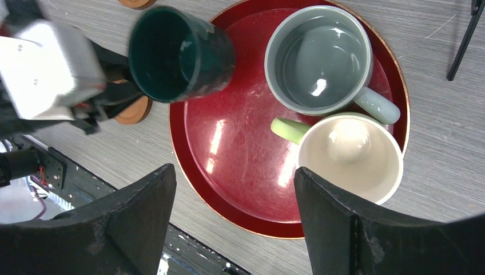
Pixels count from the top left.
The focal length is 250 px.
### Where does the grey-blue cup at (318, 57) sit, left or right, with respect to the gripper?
Right

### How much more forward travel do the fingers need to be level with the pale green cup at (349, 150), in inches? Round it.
Roughly 4 inches

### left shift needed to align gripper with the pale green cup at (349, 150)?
No

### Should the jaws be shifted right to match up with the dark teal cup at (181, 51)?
No

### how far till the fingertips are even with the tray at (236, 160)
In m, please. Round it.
Roughly 0.13 metres

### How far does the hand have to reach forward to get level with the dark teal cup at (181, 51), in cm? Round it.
Roughly 19 centimetres

